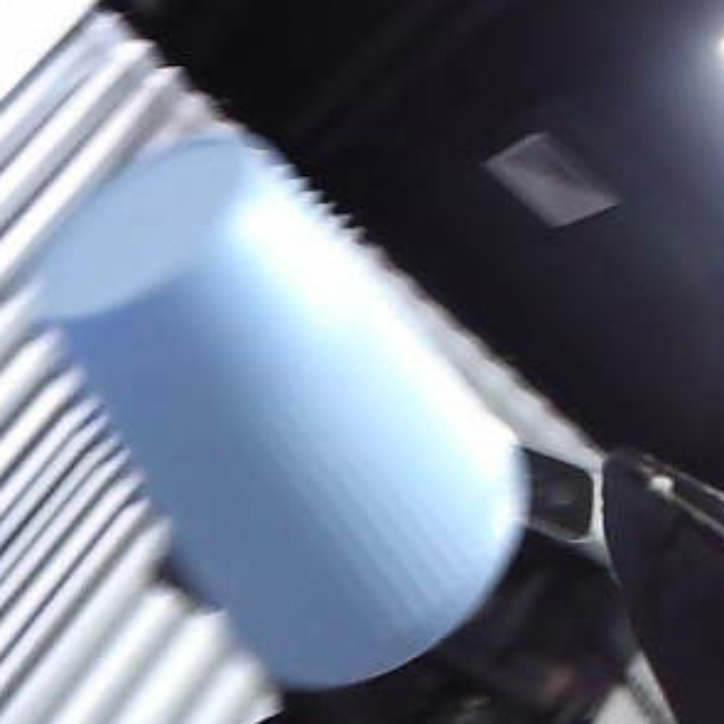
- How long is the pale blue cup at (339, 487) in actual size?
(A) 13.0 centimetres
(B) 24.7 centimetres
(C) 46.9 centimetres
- A
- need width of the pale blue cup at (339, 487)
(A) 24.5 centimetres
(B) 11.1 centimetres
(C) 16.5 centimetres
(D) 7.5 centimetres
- D
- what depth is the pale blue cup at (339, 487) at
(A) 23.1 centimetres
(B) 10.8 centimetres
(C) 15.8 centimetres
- A
